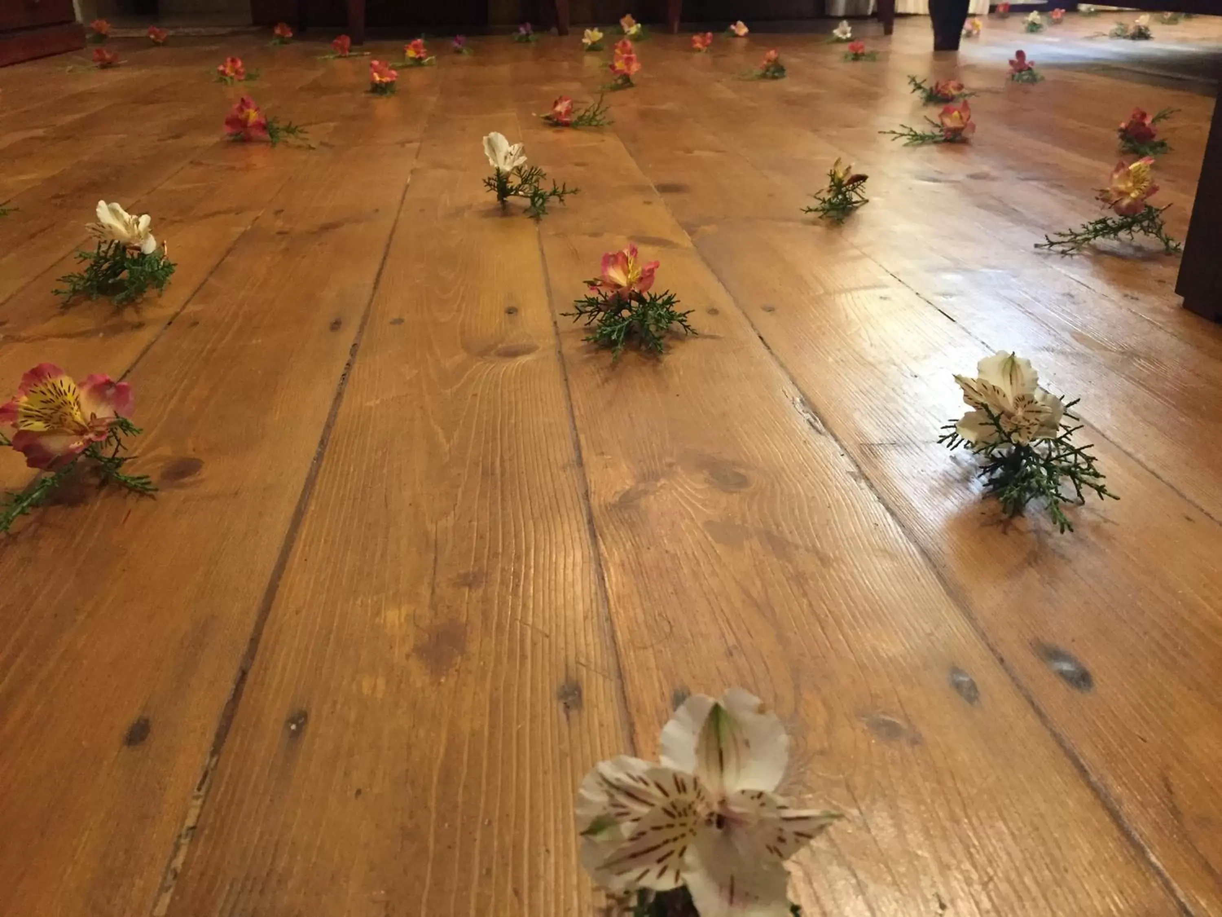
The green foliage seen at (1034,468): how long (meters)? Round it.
0.10
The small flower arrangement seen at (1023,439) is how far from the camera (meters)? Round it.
0.73
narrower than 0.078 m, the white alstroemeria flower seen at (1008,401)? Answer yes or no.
yes
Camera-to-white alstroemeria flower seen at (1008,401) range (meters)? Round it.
0.73
